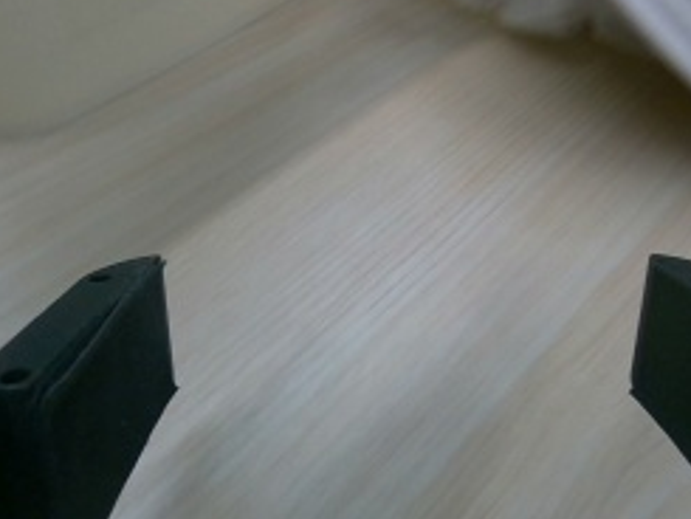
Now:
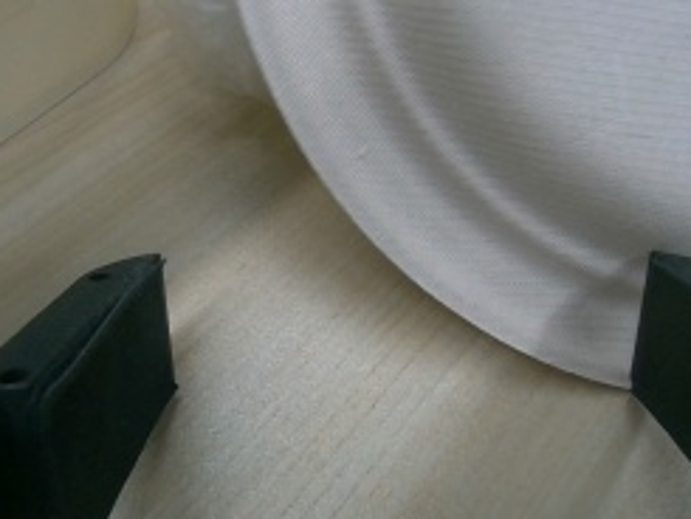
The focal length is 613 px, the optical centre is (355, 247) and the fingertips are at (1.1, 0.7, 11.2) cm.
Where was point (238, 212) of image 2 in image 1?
[405, 72]
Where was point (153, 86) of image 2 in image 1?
out of view
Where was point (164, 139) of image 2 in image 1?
[357, 27]
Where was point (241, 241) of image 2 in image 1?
[399, 95]
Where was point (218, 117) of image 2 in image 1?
[400, 12]
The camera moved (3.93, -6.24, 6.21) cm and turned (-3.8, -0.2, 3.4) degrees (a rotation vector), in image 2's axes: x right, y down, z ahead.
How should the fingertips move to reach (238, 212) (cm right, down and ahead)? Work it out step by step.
Same point in image 1: (405, 72)
Lens distortion: small
Without the rotation = (405, 72) rotated by (3.8, 0.2, -3.4) degrees = (396, 24)
Disparity in y = 24 - 212 = -188 px
Pixels from centre = 24 - 247 = -223 px
Depth = (focal length · move down - pixels from centre · move ahead) / disparity = (613 · (-6.24) - (-223) · 6.21) / (-188) = (-3825.12 - (-1384.83)) / (-188) = -2440.29 / (-188) = 13.0 cm
Right of the camera = (x - centre x) · depth / focal length = (238 - 355) · 13.0 / 613 = -2.5 cm
Down from the camera = (y - centre y) · depth / focal length = (212 - 247) · 13.0 / 613 = -0.7 cm
Offset = (right, down, depth) - fingertips = (-2.5, -0.7, 13.0) - (1.1, 0.7, 11.2) = (-3.6, -1.4, 1.8) cm
Between the fingers? no
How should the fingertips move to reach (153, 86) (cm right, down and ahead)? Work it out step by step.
Same point in image 1: out of view, so can't triangulate
Estimated depth ≈ 13.8 cm
Right of the camera = (x - centre x) · depth / focal length = (153 - 355) · 13.8 / 613 = -4.5 cm
Down from the camera = (y - centre y) · depth / focal length = (86 - 247) · 13.8 / 613 = -3.6 cm
Offset = (right, down, depth) - fingertips = (-4.5, -3.6, 13.8) - (1.1, 0.7, 11.2) = (-5.6, -4.3, 2.6) cm
Between the fingers? no
